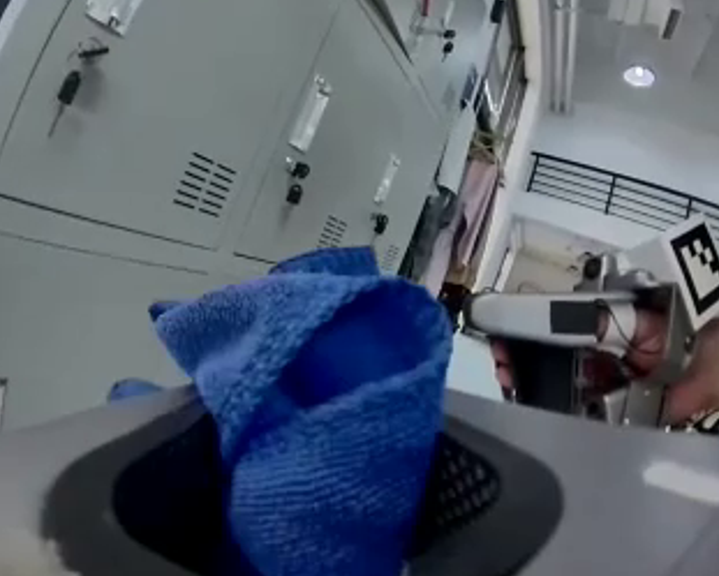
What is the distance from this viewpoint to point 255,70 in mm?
333

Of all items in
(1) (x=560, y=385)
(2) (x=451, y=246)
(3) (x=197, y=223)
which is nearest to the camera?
(1) (x=560, y=385)

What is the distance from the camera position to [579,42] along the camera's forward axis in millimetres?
3934

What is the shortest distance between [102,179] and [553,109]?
637.1cm

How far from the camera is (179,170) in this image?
1.038ft

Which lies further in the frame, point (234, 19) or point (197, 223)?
point (197, 223)

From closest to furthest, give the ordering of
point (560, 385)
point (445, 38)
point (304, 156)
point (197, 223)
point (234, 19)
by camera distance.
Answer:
point (560, 385)
point (234, 19)
point (197, 223)
point (304, 156)
point (445, 38)

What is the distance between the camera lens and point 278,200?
1.532 ft

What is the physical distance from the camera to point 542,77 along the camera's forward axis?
14.044ft

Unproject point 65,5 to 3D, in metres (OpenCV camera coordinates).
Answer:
(-0.225, -0.212, 0.150)

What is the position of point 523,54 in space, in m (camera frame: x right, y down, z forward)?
(2.415, -3.022, 4.007)

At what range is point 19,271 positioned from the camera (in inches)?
8.79

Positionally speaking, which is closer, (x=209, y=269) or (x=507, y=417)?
(x=507, y=417)

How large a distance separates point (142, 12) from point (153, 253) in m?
0.249

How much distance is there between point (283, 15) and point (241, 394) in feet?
1.415

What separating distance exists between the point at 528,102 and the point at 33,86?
5.757 meters

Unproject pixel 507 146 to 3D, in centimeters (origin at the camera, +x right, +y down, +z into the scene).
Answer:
(216.3, -188.7, 461.9)

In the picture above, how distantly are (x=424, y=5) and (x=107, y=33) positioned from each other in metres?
0.619

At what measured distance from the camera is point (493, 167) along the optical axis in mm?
1534

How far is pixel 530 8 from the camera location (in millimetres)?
3227

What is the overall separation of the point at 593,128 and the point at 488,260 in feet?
8.629

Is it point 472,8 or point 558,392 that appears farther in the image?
point 472,8

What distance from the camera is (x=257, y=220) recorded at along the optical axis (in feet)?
1.479
